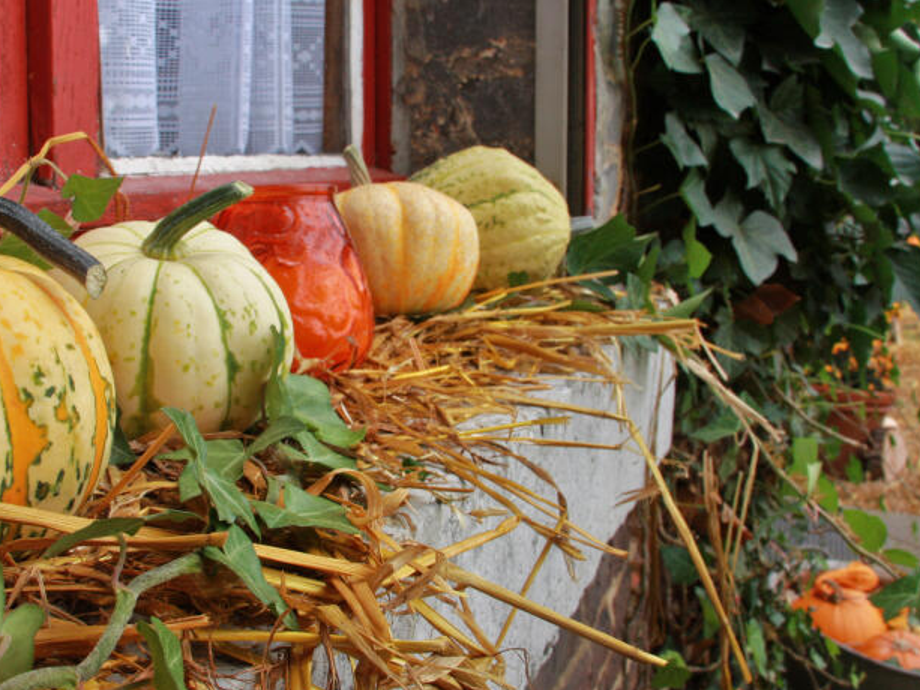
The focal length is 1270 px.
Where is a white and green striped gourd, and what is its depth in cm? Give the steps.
Position in the image: (189, 318)
Edges: (162, 219), (221, 428)
Size in pixels = sqrt((221 - 162)^2 + (428 - 219)^2) = 217 px
Physical size ≈ 12.9 cm
Depth = focal length * physical size / size in pixels = 1270 * 12.9 / 217 = 75.5 cm
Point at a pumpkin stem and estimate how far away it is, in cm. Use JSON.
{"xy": [15, 225], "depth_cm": 62.5}
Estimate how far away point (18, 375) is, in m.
0.59
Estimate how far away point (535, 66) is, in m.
1.50
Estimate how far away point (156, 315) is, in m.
0.75
